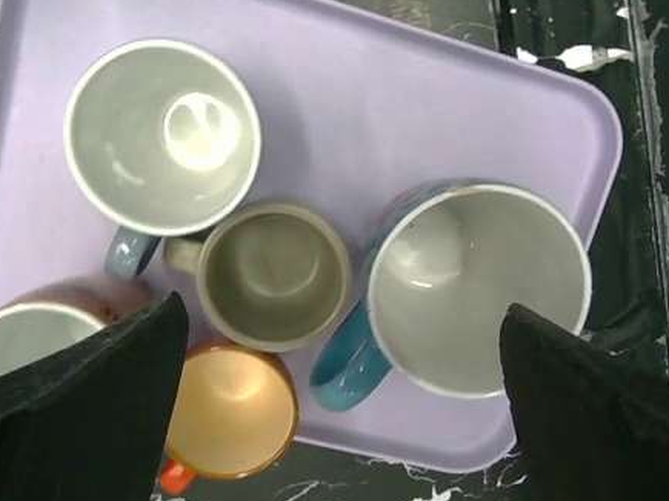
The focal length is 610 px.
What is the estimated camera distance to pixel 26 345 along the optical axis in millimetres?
232

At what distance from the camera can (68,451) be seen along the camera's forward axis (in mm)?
91

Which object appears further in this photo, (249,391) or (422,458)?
(422,458)

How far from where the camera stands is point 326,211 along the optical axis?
1.020ft

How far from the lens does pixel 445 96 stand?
0.992 ft

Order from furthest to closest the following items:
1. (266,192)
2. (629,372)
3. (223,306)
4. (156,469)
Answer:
(266,192) → (223,306) → (156,469) → (629,372)

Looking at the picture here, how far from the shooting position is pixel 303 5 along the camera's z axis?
0.944ft

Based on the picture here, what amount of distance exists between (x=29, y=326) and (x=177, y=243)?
2.63 inches

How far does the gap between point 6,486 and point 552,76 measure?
289 millimetres

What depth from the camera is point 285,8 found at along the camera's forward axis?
0.289 metres

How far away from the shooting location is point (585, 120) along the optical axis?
1.014 ft

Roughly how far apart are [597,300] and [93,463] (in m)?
0.302

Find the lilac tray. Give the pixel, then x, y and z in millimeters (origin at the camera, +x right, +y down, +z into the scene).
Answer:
(328,40), at (-3, -103, 293)

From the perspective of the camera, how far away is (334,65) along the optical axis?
0.296 metres

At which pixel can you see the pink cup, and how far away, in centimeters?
(20, 341), 23.1 centimeters

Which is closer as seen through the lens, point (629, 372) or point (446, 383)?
point (629, 372)

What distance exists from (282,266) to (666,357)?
230 millimetres

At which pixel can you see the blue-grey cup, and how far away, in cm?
(480, 289), 29.3 cm

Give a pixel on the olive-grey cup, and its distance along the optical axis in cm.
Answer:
(274, 277), 30.8 cm

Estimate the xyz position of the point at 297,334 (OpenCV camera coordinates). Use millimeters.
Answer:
(-16, 38, 274)

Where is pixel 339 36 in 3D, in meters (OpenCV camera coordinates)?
(0.002, -0.105, 0.293)
